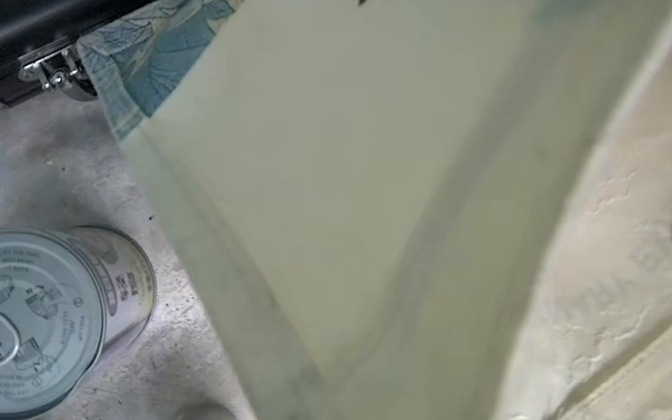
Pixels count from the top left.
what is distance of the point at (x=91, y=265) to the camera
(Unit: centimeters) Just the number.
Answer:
19.0
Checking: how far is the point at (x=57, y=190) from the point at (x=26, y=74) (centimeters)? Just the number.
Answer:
6.5
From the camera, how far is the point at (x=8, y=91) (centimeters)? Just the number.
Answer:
23.2
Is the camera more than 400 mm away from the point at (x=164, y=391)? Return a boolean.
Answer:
False
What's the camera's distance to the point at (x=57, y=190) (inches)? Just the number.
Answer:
10.2
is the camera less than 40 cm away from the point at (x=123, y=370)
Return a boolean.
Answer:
True
